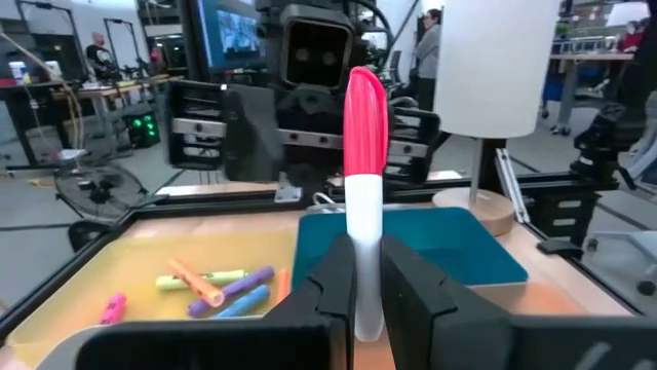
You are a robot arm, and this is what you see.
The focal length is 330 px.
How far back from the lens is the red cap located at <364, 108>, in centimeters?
~10 cm
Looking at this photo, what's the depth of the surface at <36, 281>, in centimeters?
~190 cm
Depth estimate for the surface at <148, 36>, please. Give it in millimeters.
~4855 mm
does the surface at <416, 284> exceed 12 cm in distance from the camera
No
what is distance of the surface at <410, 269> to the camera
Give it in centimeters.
~8 cm
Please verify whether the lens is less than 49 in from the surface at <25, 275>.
No
